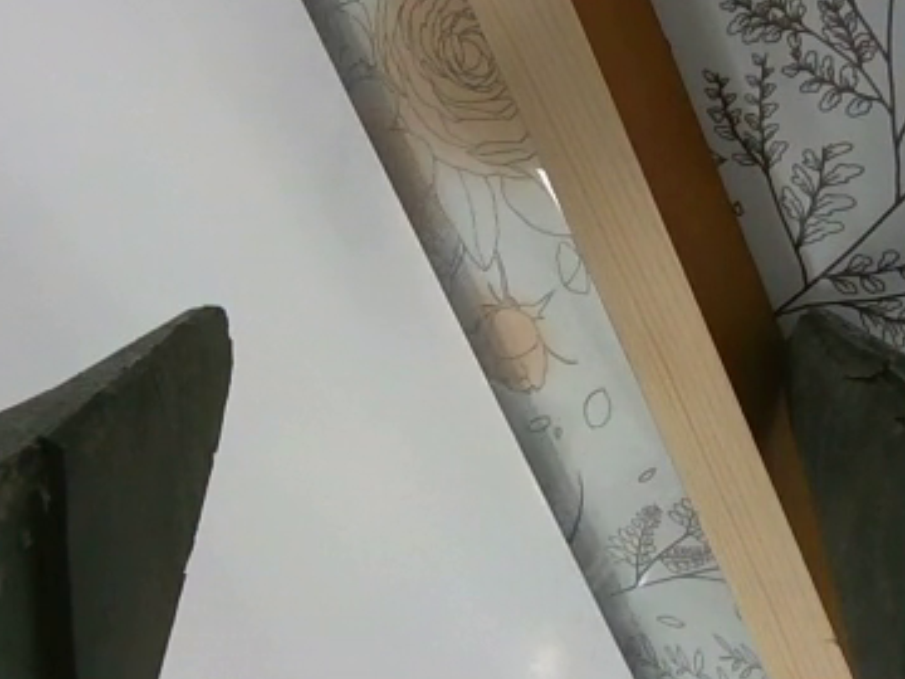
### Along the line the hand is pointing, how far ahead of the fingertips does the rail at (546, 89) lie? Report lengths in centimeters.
Roughly 1.8 centimeters ahead of the tips.

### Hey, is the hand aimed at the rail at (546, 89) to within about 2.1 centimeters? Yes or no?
No.

